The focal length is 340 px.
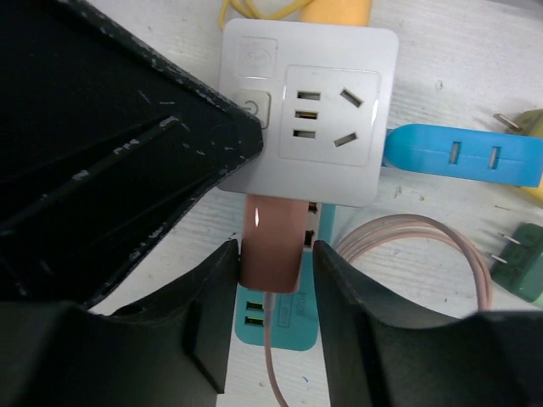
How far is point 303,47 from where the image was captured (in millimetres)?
110

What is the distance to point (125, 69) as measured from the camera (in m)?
0.071

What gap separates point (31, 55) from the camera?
0.187ft

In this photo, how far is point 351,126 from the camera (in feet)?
0.370

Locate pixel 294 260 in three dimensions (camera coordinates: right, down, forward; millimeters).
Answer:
(7, 21, 137)

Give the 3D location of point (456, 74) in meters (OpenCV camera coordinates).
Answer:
(0.102, -0.077, 0.189)

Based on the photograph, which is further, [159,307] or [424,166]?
[424,166]

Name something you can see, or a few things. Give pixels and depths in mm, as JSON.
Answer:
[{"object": "blue plug", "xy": [462, 156], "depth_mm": 111}, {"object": "pinkish-brown plug", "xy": [271, 242], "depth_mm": 135}]

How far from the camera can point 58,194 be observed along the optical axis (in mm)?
63

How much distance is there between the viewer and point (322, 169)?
0.116m

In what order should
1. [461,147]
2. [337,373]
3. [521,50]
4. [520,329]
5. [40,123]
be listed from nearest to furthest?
1. [520,329]
2. [40,123]
3. [337,373]
4. [461,147]
5. [521,50]

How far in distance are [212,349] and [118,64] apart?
74 mm

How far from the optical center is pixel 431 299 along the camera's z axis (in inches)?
8.43

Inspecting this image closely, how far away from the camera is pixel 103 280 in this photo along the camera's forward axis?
71mm

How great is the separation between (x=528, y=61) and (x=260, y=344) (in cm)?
22.2

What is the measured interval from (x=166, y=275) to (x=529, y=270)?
8.57 inches

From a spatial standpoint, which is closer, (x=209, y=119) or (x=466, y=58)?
(x=209, y=119)

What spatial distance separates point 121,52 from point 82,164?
0.079 ft
